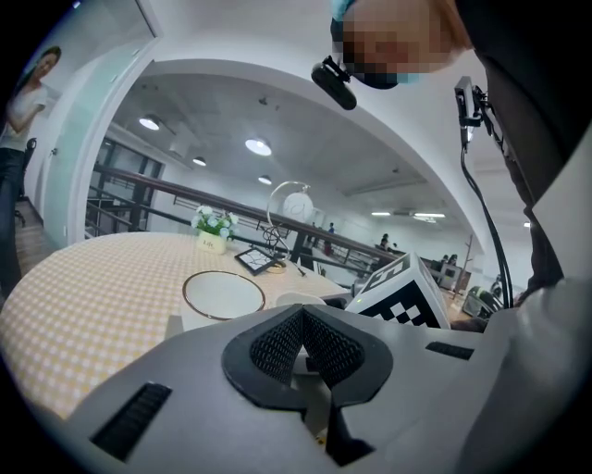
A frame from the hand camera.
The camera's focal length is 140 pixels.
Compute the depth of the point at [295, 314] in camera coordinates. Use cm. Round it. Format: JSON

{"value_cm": 9}

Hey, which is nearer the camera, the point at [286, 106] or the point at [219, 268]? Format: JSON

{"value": "point at [219, 268]"}

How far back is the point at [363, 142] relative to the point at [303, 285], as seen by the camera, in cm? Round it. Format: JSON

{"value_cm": 195}

